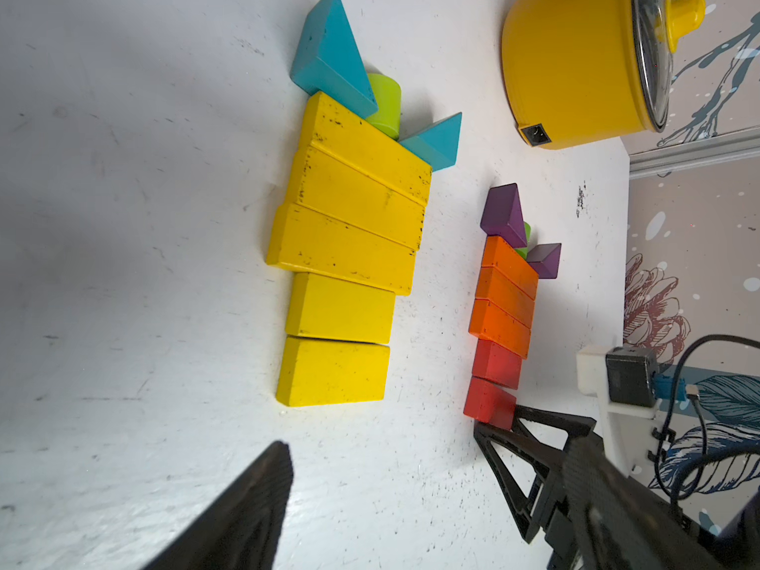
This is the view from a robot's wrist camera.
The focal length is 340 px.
Is there more horizontal room between the purple block at 501,223 and the left edge of the photo than between it and the right edge?
A: yes B: no

A

If I poke the purple block at 501,223 on its right side, will it slide toward the centre of the photo?
A: yes B: no

A

